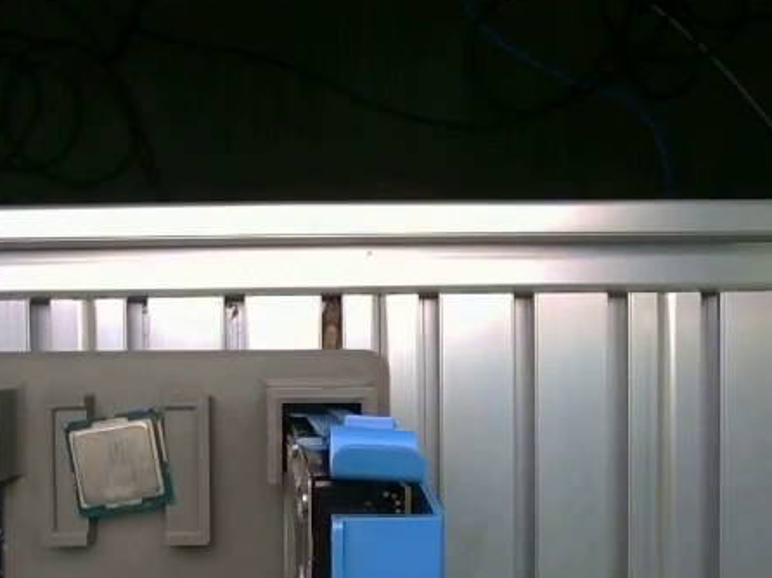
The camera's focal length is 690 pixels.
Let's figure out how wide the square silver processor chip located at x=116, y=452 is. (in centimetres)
About 3.4 cm
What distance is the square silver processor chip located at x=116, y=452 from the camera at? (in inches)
About 10.3 in
